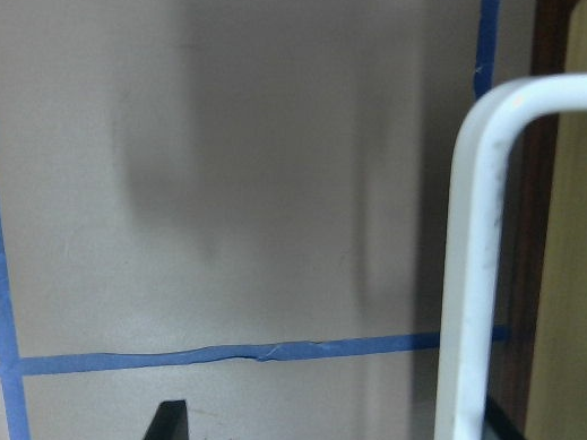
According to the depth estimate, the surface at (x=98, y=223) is 0.253 m from the camera.
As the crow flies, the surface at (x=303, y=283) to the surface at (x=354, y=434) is 0.100 m.
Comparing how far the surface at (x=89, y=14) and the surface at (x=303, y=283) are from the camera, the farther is the surface at (x=303, y=283).
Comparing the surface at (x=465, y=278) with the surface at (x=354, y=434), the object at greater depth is the surface at (x=354, y=434).
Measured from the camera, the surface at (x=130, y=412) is 0.278 m away.
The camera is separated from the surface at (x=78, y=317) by 0.261 m.
